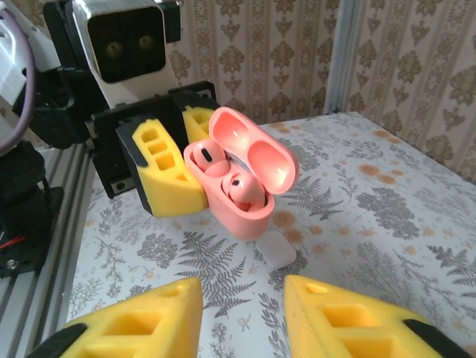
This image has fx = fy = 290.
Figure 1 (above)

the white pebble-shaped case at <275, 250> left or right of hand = right
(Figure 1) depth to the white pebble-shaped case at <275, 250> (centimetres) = 40.7
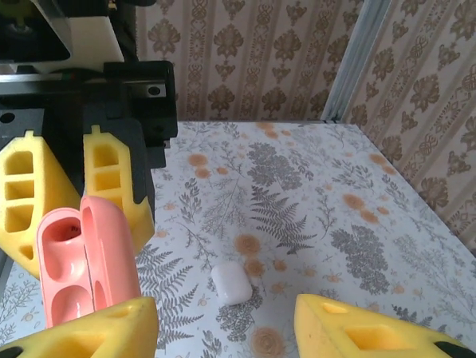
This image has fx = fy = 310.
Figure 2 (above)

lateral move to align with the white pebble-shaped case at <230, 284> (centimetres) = 1.0 to the right
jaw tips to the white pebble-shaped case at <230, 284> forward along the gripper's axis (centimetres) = 24.2
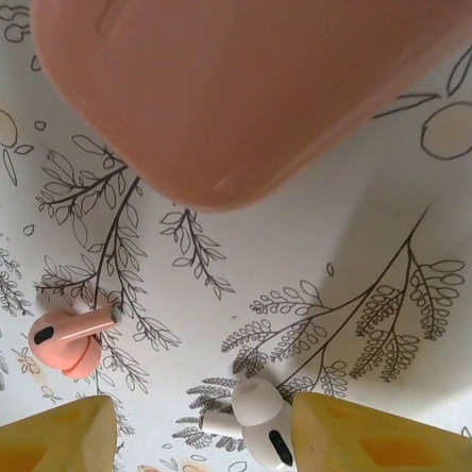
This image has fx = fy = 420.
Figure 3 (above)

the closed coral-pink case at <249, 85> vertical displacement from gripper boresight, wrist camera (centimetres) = 6.9 up
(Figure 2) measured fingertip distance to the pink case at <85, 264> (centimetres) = 6.3
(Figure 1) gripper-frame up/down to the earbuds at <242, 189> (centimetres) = 1.2 up
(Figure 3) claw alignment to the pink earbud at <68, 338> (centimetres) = 3.6 to the left, 0.4 up
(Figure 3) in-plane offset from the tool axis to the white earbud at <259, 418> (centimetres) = 1.4 to the right, 1.0 down
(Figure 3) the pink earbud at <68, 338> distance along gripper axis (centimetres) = 2.3
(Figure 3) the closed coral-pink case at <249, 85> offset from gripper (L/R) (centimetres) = 0.6 to the right
